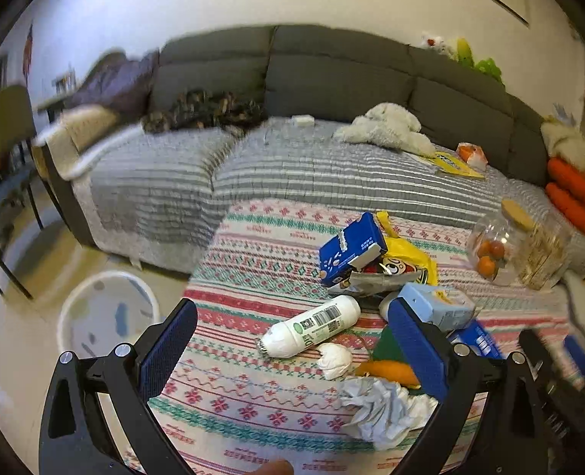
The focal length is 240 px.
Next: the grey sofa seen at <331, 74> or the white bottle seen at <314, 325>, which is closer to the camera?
the white bottle
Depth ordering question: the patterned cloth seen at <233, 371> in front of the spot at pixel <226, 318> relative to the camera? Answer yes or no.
yes
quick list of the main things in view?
A grey sofa, a cloth-covered table with boxes, a yellow bag, crumpled white plastic and clear glassware, plus a round white container on the floor.
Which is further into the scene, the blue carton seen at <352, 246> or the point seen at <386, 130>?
the point seen at <386, 130>
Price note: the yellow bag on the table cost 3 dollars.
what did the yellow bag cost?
The yellow bag cost 3 dollars.
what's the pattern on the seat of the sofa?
The sofa seat has thin grey stripes.
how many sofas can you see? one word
One
